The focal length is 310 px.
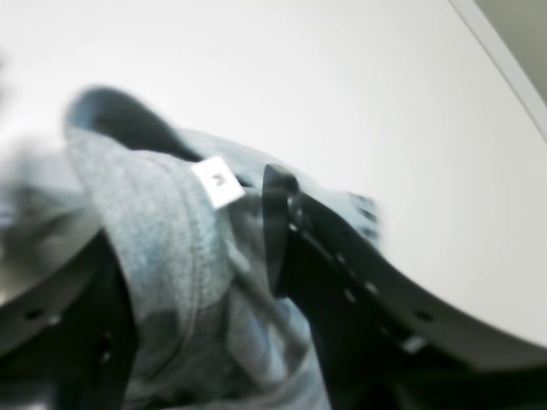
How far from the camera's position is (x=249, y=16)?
0.273m

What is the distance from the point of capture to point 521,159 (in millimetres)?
406

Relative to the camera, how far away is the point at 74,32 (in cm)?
20.2

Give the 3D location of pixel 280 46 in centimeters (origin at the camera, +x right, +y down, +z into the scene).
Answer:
(0.5, -14.2, 28.0)

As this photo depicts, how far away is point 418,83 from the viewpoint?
1.139 ft

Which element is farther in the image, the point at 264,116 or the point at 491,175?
the point at 491,175

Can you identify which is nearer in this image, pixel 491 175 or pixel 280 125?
pixel 280 125

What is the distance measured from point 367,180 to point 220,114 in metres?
0.144

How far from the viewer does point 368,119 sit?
1.011 feet

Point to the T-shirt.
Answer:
[154, 227]

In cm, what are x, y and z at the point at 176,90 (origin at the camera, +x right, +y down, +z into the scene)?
(-7.4, -8.6, 22.9)

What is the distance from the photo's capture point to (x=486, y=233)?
35.4 centimetres

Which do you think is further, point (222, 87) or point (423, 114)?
point (423, 114)

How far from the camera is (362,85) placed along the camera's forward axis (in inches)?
12.32

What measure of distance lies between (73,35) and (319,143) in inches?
8.00

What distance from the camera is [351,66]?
31.1cm

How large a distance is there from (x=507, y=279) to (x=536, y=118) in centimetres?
22.8

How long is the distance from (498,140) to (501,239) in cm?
11.7
